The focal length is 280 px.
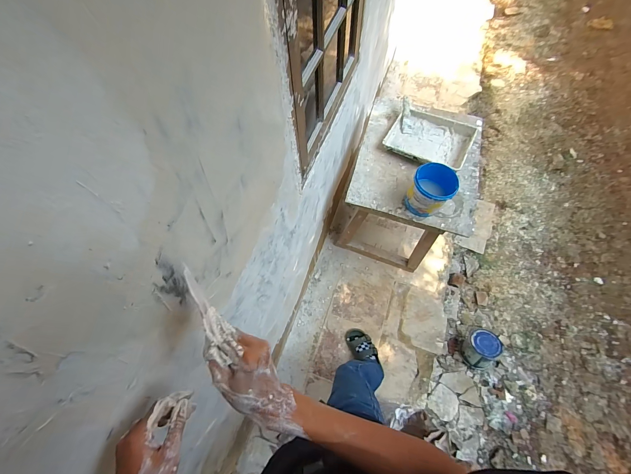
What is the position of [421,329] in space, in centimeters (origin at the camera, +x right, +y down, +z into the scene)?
(56.9, 49.4, 149.0)

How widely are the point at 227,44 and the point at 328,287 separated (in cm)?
132.8

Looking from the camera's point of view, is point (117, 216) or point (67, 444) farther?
point (67, 444)

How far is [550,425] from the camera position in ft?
4.80

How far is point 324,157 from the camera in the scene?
1069mm

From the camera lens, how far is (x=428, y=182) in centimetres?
106.2

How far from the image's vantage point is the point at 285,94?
0.58 m

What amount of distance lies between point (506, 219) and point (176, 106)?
7.148 feet

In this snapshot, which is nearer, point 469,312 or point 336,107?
point 336,107

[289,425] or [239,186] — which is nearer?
[289,425]

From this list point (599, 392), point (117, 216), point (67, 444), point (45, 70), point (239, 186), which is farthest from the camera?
point (599, 392)

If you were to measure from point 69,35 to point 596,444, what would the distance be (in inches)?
93.28

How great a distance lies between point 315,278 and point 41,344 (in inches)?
53.91

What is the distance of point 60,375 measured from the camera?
0.27m

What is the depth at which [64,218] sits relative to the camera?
0.762 feet

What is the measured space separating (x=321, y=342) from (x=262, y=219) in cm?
99.8

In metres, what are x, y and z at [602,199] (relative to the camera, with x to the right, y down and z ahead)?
(2.091, -0.270, 2.030)

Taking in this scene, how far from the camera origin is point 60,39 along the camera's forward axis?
193mm

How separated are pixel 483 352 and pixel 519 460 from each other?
57.5 centimetres

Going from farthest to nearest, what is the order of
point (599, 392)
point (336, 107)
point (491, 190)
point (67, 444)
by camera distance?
point (491, 190) → point (599, 392) → point (336, 107) → point (67, 444)

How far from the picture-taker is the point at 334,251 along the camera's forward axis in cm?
164.6

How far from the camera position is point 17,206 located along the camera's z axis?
19.9 centimetres

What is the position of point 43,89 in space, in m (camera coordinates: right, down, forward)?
(-0.189, -0.103, 0.193)
